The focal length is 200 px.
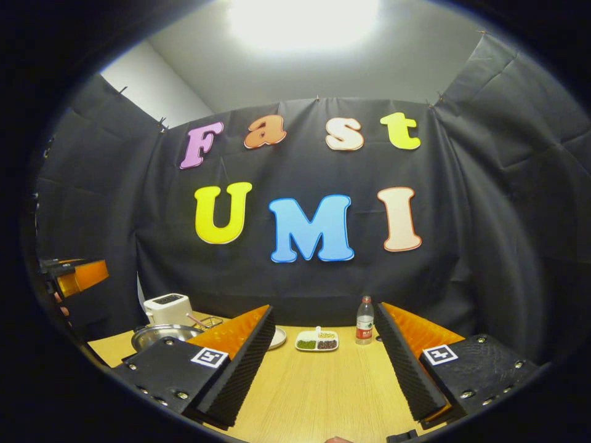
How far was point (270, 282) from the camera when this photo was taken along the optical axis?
31.78 inches

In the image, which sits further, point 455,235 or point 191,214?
point 191,214

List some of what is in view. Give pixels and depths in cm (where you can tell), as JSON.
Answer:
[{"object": "white toaster", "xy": [168, 308], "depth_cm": 57.5}, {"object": "shiny steel pot", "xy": [164, 334]}, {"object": "pale wooden worktop", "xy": [321, 394]}, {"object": "bright ceiling light", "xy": [301, 21]}, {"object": "red label", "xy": [364, 334], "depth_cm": 54.4}]

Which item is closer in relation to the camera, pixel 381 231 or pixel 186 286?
pixel 381 231

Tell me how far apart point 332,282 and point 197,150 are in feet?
3.54

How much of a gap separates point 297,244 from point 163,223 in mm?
769

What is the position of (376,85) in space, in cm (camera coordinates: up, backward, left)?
(187.0, -168.7, -88.4)

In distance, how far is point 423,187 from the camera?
0.73 meters

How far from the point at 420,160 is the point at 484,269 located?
62.0cm

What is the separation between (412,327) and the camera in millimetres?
89

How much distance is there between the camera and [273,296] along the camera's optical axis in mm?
798

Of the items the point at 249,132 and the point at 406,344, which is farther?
the point at 249,132

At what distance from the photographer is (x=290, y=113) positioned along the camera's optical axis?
936 mm

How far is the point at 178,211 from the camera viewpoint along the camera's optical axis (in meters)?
0.93

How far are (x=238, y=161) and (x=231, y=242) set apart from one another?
45.0cm

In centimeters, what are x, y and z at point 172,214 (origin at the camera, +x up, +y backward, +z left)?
(4.8, -93.7, 68.4)

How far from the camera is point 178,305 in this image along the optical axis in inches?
25.03

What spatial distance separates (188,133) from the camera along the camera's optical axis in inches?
40.09
